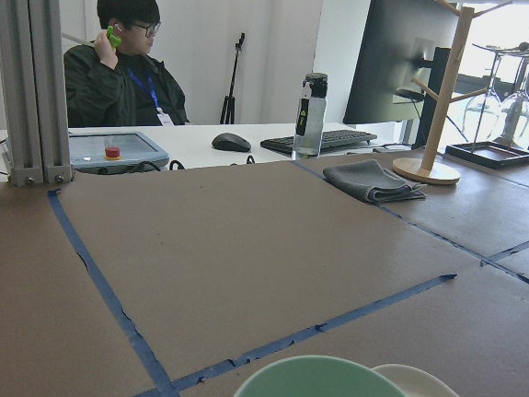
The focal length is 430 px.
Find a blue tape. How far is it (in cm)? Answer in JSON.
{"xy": [157, 373], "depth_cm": 28.2}
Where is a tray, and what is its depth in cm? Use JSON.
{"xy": [488, 154], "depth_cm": 102.5}
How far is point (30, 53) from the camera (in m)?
0.470
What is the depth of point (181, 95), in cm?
192.1
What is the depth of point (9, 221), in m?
0.444
